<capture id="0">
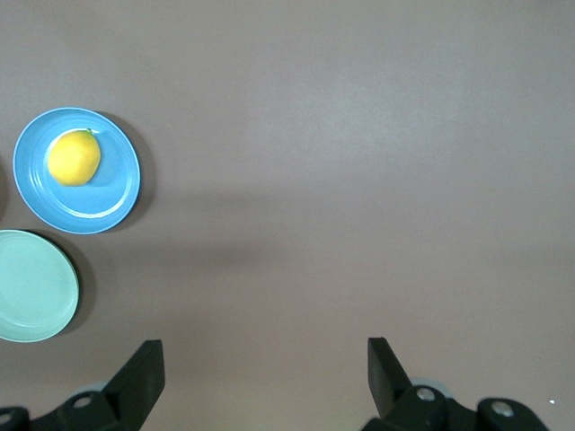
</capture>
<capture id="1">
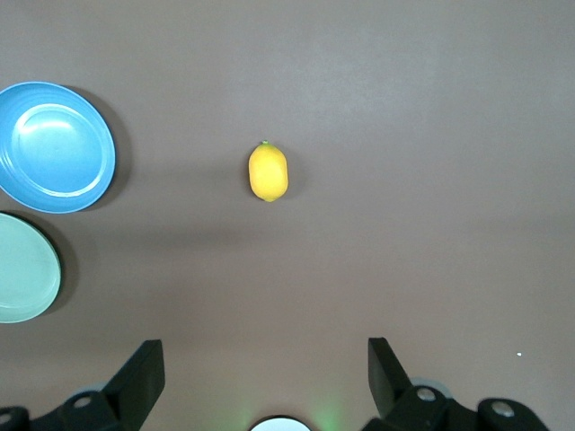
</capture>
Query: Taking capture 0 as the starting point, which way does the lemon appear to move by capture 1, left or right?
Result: right
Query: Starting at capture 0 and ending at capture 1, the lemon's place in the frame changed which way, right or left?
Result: right
